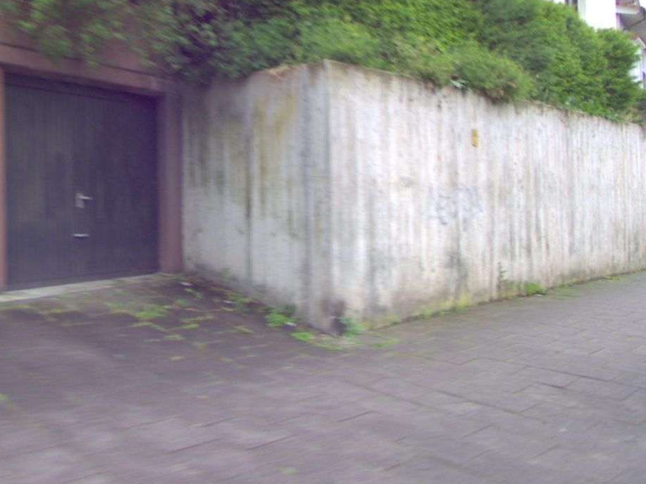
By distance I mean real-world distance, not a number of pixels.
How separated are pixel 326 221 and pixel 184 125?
2.85 metres

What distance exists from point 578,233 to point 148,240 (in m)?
6.95

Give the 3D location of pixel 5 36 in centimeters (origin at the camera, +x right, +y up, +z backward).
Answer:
(-313, 197, -642)

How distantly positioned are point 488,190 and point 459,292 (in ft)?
4.73

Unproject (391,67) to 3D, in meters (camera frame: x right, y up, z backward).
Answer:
(0.76, 1.94, -8.24)

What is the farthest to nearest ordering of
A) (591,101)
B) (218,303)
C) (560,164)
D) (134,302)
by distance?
(591,101) > (560,164) > (218,303) > (134,302)

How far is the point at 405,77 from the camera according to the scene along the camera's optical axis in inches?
319

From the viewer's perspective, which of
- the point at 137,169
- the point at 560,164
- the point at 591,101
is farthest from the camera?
the point at 591,101

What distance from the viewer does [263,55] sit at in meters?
7.77

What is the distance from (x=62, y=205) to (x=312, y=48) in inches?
127

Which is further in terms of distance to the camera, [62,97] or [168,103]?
[168,103]

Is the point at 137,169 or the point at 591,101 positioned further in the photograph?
the point at 591,101

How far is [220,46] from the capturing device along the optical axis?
8133 millimetres

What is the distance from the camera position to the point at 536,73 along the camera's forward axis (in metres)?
10.9

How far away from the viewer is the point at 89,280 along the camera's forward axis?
776 cm

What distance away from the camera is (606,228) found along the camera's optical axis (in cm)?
1308

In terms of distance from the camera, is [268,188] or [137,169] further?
[137,169]

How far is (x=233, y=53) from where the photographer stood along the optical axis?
7941 millimetres

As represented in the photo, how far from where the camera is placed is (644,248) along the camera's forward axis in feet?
48.3

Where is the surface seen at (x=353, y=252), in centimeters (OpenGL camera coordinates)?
(28, -10, -733)

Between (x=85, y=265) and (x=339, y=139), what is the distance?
10.5ft

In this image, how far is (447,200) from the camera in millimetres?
8805

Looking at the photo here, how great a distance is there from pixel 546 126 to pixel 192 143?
540 cm
